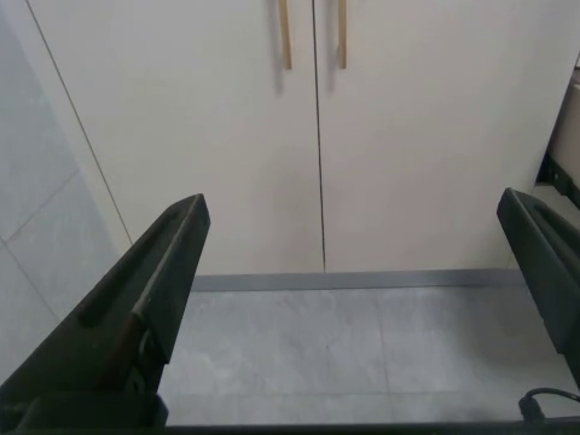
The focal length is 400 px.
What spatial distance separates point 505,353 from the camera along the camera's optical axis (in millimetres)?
823

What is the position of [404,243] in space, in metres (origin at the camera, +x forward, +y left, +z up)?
(0.850, -0.251, -0.057)

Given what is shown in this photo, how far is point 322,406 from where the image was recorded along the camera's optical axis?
0.785 meters

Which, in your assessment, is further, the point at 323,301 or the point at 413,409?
the point at 323,301

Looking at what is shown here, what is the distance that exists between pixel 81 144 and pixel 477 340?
911 mm

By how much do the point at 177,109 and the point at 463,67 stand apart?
0.479 meters

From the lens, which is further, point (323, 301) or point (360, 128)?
point (323, 301)

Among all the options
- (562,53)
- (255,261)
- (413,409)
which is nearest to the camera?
(562,53)

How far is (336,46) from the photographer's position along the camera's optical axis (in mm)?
607

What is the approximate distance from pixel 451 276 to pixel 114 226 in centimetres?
80.2

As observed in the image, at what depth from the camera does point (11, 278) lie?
0.625 m

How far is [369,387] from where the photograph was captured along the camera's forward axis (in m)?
0.805

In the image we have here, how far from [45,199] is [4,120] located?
0.139 m

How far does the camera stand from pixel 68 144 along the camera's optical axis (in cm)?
75.7

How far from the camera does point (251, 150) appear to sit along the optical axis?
73.3cm

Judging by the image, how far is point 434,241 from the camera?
0.838m

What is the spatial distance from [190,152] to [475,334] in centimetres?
73.3

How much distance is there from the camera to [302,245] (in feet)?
2.875

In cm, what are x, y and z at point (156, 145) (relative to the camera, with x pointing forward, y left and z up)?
(74.6, 24.1, 13.1)

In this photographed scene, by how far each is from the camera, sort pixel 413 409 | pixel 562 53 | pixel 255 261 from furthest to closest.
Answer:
pixel 255 261
pixel 413 409
pixel 562 53

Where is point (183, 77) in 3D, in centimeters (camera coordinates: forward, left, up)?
(66.2, 17.2, 22.7)

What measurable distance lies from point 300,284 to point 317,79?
55.7 cm
